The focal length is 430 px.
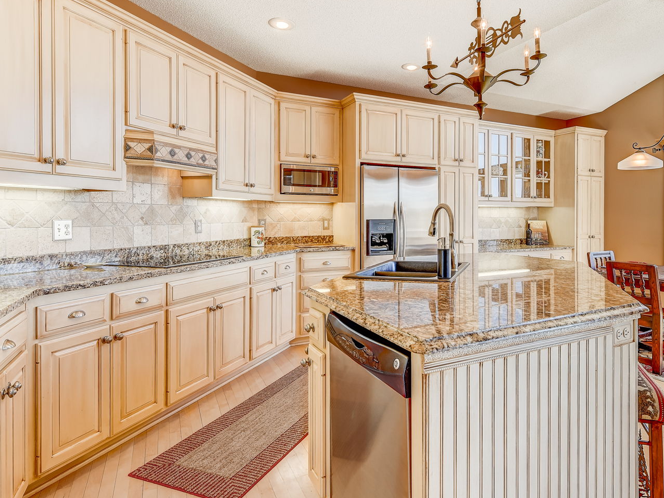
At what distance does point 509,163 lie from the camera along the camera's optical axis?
527 cm

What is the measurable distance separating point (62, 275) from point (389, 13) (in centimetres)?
264

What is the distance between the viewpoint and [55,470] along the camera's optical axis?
224 cm

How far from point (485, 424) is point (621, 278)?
2.84m

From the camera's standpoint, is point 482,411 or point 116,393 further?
point 116,393

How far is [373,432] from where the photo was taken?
1391 mm

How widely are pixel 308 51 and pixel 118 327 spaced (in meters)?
2.68

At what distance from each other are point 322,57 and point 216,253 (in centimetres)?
199

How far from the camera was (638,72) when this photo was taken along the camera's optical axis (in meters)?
4.51

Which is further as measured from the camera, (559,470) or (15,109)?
(15,109)

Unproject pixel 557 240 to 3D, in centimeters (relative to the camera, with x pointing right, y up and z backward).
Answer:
(313, 11, -553)

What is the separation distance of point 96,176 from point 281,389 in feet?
5.96

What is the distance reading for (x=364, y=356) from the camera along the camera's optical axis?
1.33 metres

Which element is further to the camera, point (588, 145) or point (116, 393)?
point (588, 145)

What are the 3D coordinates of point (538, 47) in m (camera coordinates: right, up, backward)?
(1.03, 1.00, -1.95)

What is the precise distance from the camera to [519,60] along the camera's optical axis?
13.5 feet

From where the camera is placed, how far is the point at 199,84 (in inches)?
127

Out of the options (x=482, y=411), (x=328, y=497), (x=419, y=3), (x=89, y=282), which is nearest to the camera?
(x=482, y=411)

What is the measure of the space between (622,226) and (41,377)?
6042 millimetres

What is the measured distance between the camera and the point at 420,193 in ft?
14.5

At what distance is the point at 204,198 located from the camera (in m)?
3.67

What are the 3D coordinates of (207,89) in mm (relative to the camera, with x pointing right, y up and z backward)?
(-890, 1194, -3311)

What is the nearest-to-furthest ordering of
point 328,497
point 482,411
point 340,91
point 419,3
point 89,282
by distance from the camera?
point 482,411
point 328,497
point 89,282
point 419,3
point 340,91
